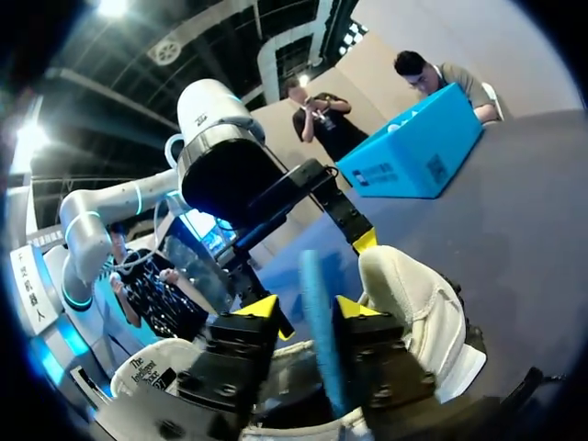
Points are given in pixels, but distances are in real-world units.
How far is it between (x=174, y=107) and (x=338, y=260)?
509.5 cm

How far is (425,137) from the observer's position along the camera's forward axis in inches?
10.62

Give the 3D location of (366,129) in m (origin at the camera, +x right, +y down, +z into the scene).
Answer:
(0.694, -1.143, 2.004)

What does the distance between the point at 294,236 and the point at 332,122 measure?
46.16 inches

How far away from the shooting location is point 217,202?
0.136m

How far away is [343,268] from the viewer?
14.09 inches

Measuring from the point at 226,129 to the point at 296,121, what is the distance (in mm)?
1931

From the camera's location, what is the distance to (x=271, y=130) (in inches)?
70.50

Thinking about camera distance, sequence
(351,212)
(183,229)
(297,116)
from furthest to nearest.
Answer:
1. (183,229)
2. (297,116)
3. (351,212)

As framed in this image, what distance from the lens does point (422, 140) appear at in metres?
0.270

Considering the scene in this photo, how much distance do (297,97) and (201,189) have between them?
6.202ft

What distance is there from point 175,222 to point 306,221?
1692 millimetres

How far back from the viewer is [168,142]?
23.1 centimetres

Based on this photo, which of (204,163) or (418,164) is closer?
(204,163)

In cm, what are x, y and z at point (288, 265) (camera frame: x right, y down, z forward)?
(-5.9, 12.9, 61.5)

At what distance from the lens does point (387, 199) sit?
0.460 meters

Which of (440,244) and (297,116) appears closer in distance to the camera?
(440,244)

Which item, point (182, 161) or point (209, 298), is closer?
point (182, 161)

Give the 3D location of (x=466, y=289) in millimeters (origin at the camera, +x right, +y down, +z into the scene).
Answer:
(154, 62, 133)

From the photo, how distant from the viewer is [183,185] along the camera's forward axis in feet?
0.343

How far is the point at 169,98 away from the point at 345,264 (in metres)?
4.915

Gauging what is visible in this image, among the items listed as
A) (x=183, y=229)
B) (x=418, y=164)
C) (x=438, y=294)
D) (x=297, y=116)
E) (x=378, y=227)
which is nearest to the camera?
(x=438, y=294)

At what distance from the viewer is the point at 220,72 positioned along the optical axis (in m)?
3.139
